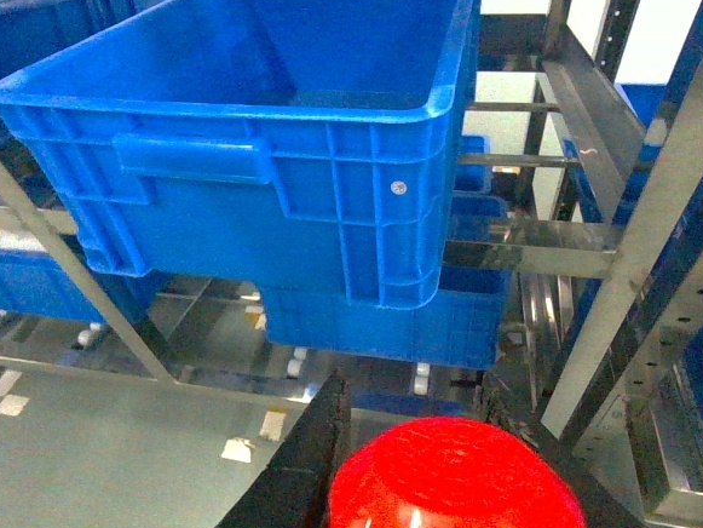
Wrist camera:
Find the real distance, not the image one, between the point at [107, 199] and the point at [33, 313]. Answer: About 81.6 centimetres.
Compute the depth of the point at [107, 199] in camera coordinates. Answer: The camera is 37.4 centimetres from the point at [107, 199].
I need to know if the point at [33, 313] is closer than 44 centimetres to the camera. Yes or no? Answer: No.
